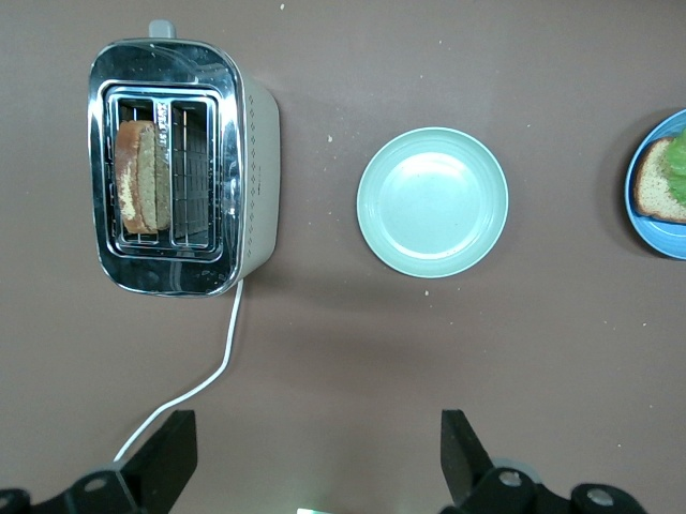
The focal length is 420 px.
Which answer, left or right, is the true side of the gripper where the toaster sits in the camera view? left
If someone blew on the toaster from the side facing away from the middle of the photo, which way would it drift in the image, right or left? right
